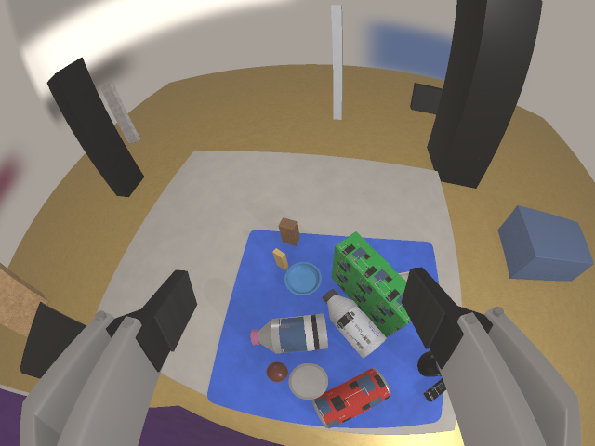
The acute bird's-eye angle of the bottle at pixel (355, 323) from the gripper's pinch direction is 56 deg.
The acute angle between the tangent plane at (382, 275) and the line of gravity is 90 deg.
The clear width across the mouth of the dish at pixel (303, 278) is 0.069 m.
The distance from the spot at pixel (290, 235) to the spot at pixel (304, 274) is 0.091 m.
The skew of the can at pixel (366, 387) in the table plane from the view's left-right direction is 24 deg.
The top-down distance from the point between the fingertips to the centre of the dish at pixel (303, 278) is 0.159 m.
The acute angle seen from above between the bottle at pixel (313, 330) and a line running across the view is 5 deg.
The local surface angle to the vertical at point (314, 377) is 90 deg.
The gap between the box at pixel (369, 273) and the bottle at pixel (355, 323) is 0.006 m.
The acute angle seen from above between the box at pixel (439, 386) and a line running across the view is 26 deg.
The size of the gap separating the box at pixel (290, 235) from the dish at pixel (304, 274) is 0.051 m.
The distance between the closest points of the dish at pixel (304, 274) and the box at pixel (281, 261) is 0.008 m.
